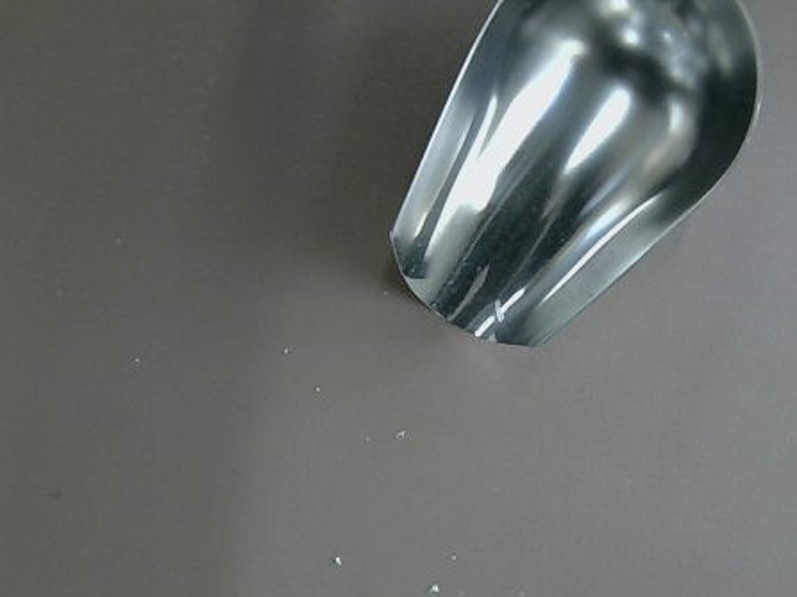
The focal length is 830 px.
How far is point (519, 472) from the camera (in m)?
0.328
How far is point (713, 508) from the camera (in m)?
0.339
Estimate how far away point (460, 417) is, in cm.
32.3
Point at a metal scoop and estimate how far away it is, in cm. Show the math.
Pixel: (572, 145)
Endpoints: (466, 58), (717, 183)
Size in the image = √((717 − 466)² + (183 − 58)²) = 280 px
Actual size ≈ 9.7 cm
Distance from the camera = focal length × actual size ÷ size in the image = 830 × 9.7 ÷ 280 = 28.8 cm
